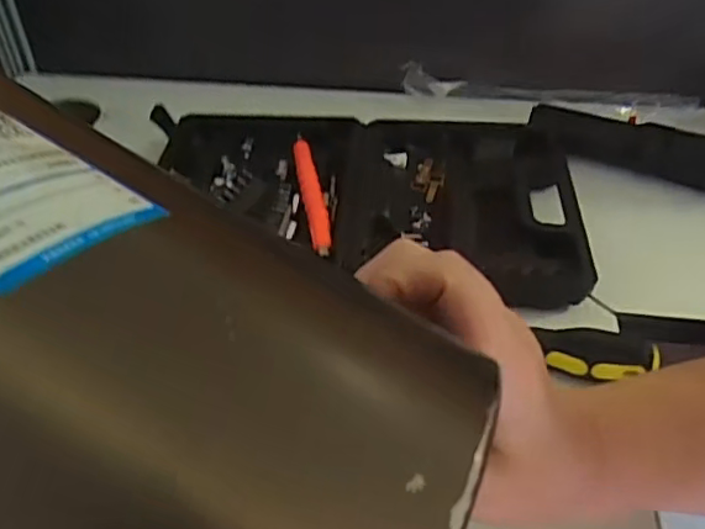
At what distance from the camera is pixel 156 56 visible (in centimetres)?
80.6

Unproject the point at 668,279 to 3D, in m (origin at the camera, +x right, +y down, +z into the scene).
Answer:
(0.277, 0.013, 0.611)

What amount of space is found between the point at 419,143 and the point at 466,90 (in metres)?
0.109

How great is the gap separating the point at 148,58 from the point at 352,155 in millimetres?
352

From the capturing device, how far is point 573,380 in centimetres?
43.6

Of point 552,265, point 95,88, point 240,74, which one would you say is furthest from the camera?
point 240,74

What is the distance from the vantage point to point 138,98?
72.1 cm

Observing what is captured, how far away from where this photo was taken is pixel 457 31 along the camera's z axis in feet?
2.410

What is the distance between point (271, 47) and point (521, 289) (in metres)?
0.442

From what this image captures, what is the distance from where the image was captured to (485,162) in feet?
1.973

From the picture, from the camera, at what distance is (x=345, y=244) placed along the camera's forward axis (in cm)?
50.3

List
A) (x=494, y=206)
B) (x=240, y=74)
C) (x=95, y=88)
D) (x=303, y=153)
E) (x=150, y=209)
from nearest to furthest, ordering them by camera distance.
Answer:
(x=150, y=209) < (x=494, y=206) < (x=303, y=153) < (x=95, y=88) < (x=240, y=74)

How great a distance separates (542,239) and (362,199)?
14.5cm

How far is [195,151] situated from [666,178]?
40.2 cm

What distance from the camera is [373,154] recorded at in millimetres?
605

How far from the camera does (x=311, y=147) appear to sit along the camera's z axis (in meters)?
0.599

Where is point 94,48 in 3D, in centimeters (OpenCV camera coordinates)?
(-30.1, -25.2, 79.6)

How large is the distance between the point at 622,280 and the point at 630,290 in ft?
0.040

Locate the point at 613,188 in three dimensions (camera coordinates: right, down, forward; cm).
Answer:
(21.7, -6.4, 58.3)

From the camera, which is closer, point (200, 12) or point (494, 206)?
point (494, 206)

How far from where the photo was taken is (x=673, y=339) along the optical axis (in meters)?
0.489

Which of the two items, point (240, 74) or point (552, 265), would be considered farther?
point (240, 74)
